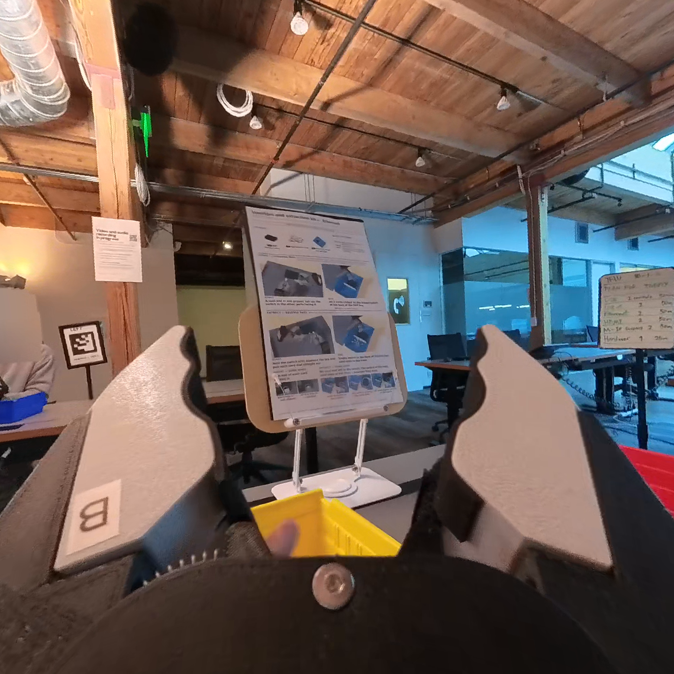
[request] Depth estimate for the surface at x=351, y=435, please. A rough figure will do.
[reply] 357 centimetres
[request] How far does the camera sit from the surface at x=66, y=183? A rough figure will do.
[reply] 497 centimetres
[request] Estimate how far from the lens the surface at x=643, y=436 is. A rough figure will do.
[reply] 146 centimetres
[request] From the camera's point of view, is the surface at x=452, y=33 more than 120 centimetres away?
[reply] yes
